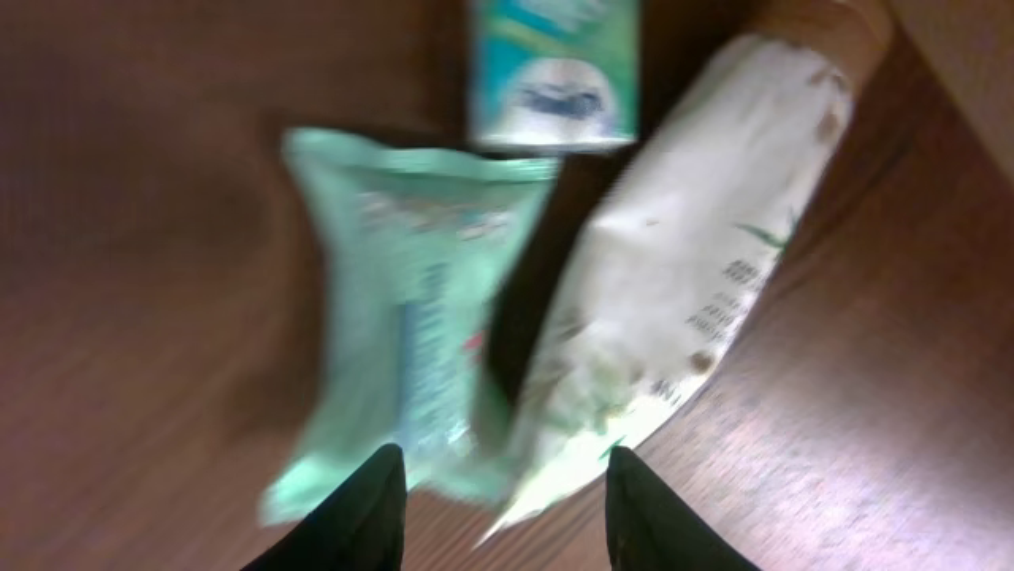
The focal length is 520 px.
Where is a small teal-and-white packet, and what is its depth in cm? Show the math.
Location: (555, 72)
Edges: (469, 78), (639, 78)
Span in pixels = 639 - 469 = 170 px
Actual span ≈ 6.1 cm
Depth = focal length × actual span / span in pixels = 520 × 6.1 / 170 = 18.7 cm
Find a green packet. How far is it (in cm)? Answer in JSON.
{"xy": [415, 319], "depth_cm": 16.6}
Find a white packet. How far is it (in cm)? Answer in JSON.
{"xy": [697, 270], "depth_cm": 17.8}
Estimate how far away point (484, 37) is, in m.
0.174
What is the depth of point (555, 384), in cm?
16.6
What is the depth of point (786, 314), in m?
0.226
